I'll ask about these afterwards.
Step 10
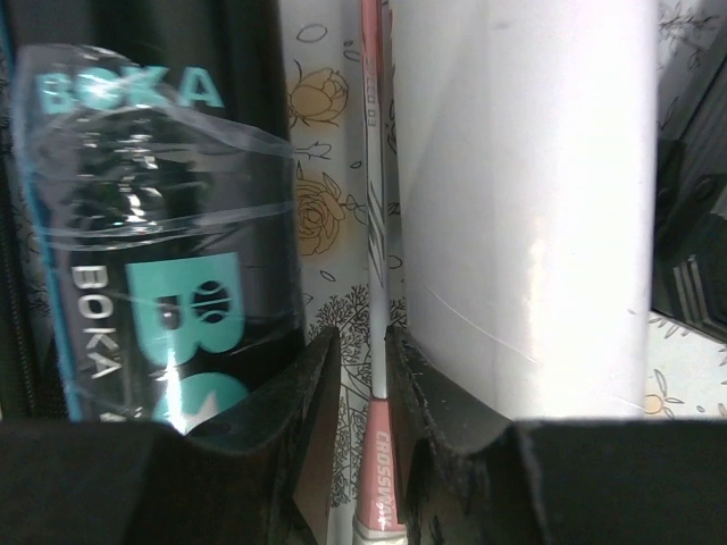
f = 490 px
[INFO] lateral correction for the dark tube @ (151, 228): left
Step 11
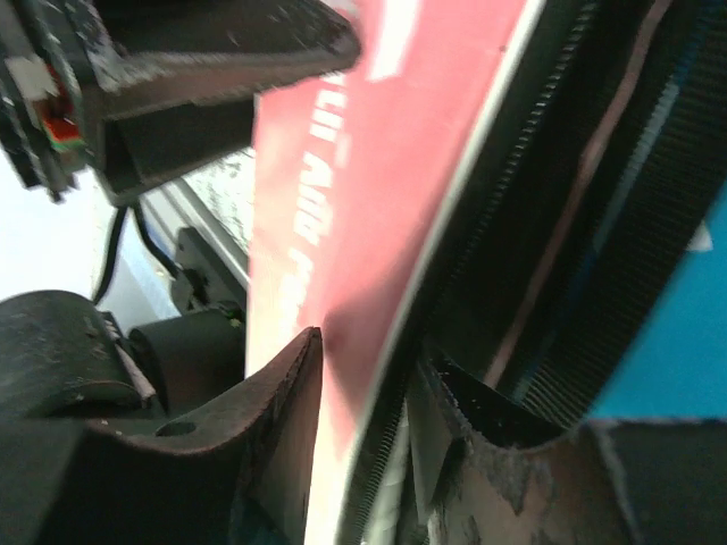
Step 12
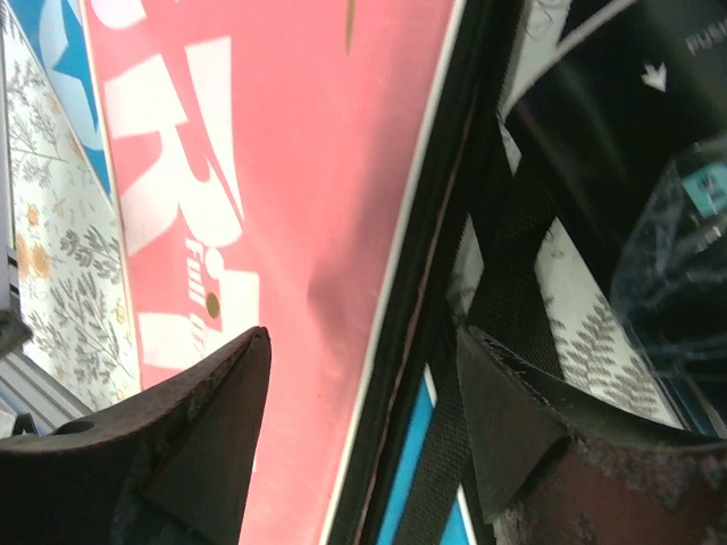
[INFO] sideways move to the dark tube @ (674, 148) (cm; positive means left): -6
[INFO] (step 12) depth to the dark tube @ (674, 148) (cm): 10
